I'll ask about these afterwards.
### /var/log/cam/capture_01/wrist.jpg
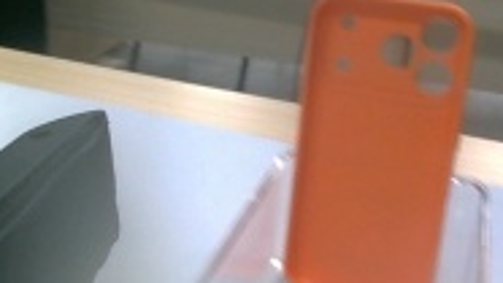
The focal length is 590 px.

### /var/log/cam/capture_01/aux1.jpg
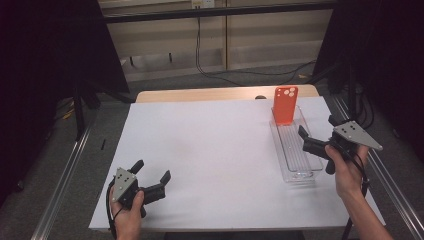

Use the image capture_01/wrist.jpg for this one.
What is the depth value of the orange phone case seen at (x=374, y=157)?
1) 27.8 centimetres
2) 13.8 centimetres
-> 1)
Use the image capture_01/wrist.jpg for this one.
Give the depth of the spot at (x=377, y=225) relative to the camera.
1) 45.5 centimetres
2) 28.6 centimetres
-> 2)
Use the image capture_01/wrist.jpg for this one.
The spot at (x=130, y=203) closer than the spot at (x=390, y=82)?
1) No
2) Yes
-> 1)
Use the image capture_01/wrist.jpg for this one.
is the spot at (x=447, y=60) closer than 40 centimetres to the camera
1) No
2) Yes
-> 2)
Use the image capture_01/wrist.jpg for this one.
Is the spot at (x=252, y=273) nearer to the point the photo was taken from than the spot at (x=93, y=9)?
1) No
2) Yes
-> 2)
